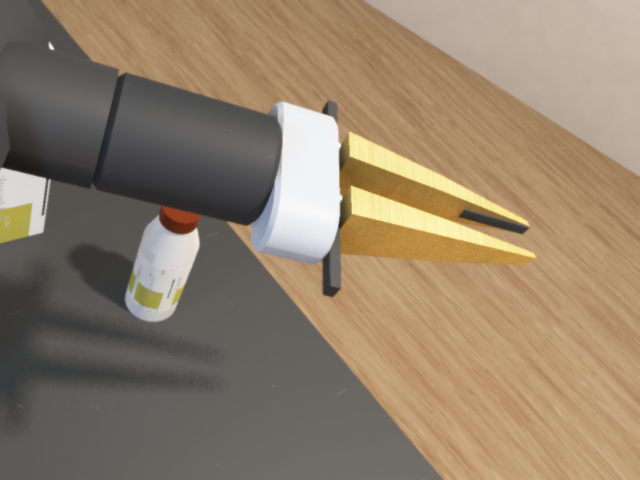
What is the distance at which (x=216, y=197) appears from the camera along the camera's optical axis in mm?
321

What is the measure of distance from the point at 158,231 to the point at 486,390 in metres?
1.251

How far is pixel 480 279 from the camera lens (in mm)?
1864

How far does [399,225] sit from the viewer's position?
1.134 ft

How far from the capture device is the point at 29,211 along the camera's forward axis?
58.3cm

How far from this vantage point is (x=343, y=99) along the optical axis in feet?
7.136

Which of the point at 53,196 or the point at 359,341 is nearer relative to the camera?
the point at 53,196

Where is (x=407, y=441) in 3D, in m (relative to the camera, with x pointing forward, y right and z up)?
(0.614, 0.076, -0.176)

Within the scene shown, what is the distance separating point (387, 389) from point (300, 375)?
3.076 feet

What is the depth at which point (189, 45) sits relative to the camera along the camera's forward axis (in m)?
2.062

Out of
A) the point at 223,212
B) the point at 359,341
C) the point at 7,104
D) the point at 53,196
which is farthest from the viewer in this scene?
the point at 359,341

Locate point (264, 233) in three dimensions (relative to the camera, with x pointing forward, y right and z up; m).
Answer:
(0.322, -0.025, 0.003)

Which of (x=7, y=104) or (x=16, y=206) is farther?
(x=16, y=206)

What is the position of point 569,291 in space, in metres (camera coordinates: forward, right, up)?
(1.971, 0.699, -0.144)

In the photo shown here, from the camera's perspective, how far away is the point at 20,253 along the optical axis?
593 mm

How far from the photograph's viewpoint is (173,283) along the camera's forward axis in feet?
1.847

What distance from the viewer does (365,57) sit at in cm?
238.8

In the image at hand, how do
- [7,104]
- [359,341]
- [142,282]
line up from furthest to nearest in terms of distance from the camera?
[359,341]
[142,282]
[7,104]

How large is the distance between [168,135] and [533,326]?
1658 mm

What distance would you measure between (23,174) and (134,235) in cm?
12.8

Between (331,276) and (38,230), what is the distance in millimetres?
378

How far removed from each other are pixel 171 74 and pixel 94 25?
259 millimetres
